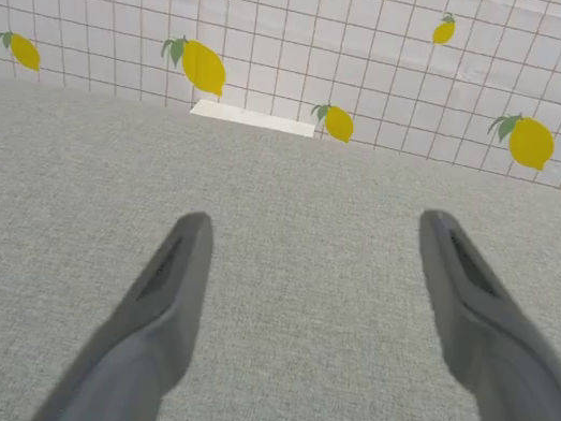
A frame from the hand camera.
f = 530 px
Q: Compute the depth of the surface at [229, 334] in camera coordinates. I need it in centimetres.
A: 23 centimetres
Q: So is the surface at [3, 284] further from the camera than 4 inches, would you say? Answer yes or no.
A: yes
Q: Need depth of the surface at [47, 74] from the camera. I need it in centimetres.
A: 90 centimetres
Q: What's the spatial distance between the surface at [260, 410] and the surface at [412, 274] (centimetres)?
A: 12 centimetres
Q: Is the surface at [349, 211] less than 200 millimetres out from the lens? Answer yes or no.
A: no
